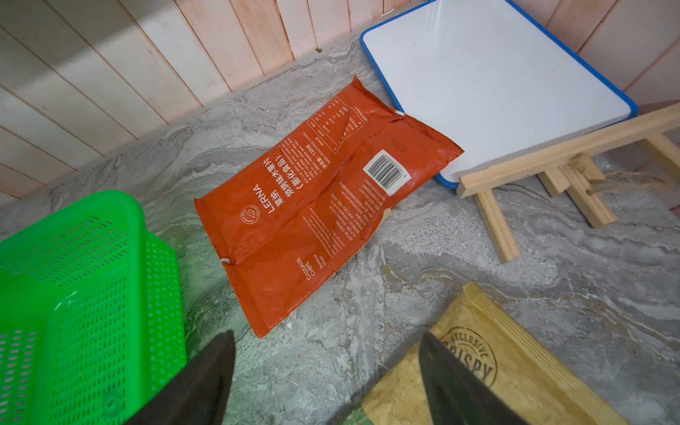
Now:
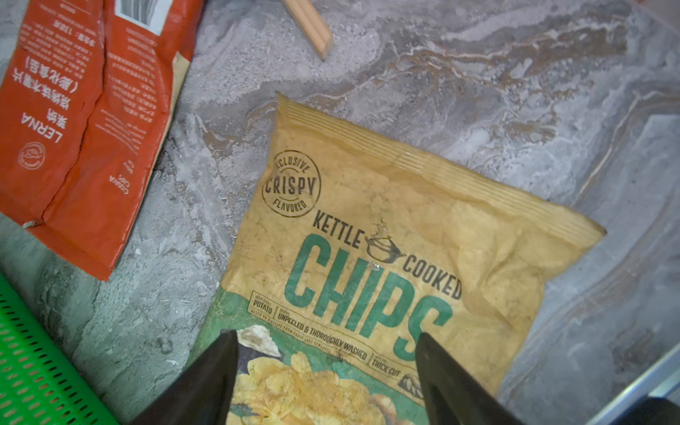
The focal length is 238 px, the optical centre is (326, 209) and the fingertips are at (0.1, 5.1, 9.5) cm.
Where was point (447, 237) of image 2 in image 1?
out of view
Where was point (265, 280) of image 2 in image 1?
out of view
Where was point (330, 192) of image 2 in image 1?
[503, 389]
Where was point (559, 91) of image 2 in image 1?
out of view
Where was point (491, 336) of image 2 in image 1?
out of view
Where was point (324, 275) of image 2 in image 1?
out of view
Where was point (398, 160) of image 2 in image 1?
[572, 392]
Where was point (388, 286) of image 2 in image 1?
out of view
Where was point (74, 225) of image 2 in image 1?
[256, 279]
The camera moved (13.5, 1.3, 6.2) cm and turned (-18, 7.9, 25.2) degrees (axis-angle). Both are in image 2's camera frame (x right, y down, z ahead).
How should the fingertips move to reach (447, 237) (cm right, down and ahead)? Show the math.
Match in image 1: out of view, so can't triangulate
Depth ~ 15.9 cm
Right of the camera = (x - centre x) * depth / focal length = (447 - 326) * 15.9 / 238 = 8.1 cm
Down from the camera = (y - centre y) * depth / focal length = (237 - 209) * 15.9 / 238 = 1.9 cm
From the fingertips = (right, down, depth) - fingertips = (8.1, 1.9, 15.9) - (0.1, 5.1, 9.5) = (8.0, -3.2, 6.4) cm
Would the fingertips close on that exact spot? no
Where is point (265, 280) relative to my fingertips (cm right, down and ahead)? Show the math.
Match in image 1: out of view, so can't triangulate
Depth ~ 18.2 cm
Right of the camera ~ -4.7 cm
Down from the camera ~ 5.1 cm
From the fingertips = (right, down, depth) - fingertips = (-4.7, 5.1, 18.2) - (0.1, 5.1, 9.5) = (-4.8, 0.0, 8.7) cm
Would the fingertips close on that exact spot? no
